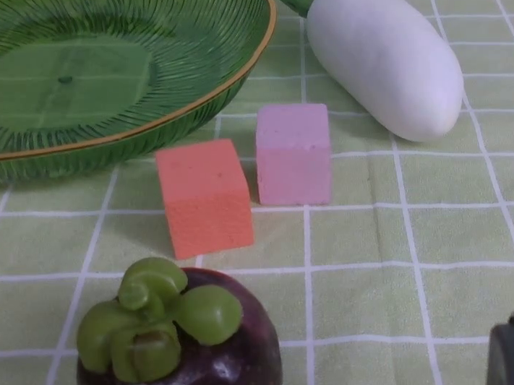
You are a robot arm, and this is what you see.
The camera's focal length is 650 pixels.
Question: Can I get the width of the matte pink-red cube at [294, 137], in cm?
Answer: About 3.3 centimeters

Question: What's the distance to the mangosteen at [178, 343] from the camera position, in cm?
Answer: About 19.2 centimeters

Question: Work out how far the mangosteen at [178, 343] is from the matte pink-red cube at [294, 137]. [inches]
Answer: About 5.1 inches

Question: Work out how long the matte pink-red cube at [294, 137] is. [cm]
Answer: About 4.8 centimeters

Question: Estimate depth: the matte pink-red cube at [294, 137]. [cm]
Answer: About 29.5 centimeters

